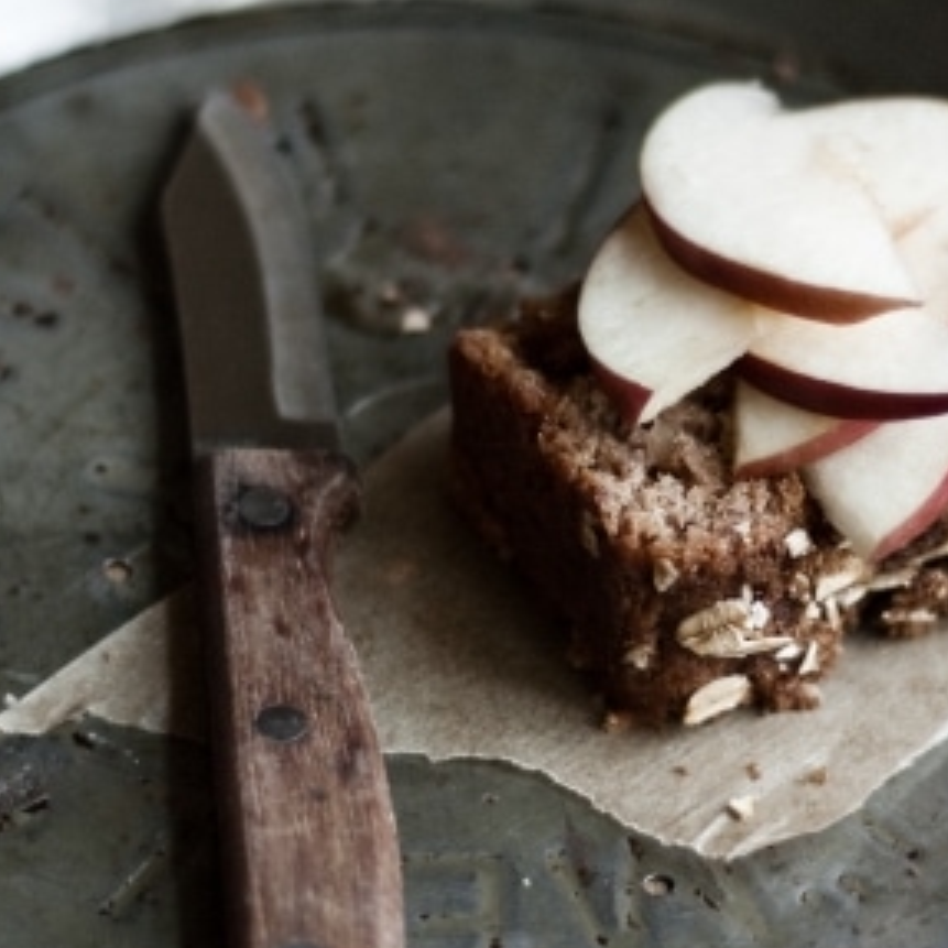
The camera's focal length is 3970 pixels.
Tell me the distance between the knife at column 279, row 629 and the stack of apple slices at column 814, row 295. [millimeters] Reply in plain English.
Looks like 76 millimeters.
